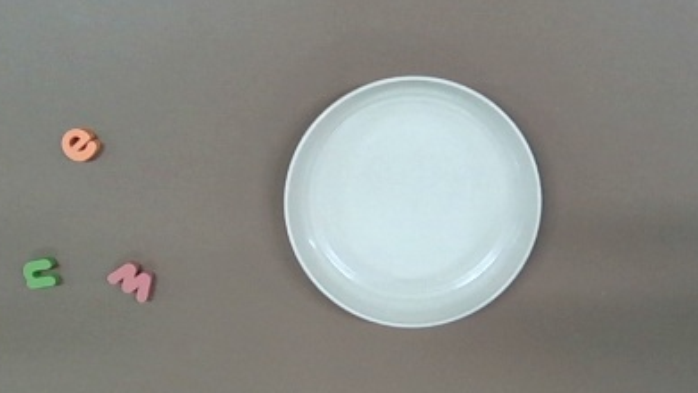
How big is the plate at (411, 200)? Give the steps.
True size ≈ 19.8 cm
Opposite edges: (284, 201), (540, 201)
Apparent size = 540 − 284 = 256 px
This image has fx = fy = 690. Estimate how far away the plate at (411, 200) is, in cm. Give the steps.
Distance = focal length × true size / apparent size = 690 × 19.8 / 256 = 53.4 cm
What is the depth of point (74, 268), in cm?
56.8
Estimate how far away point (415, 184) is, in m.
0.553
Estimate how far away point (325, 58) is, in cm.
53.6
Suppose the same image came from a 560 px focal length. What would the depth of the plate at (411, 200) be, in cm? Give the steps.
Distance = focal length × true size / apparent size = 560 × 19.8 / 256 = 43.3 cm
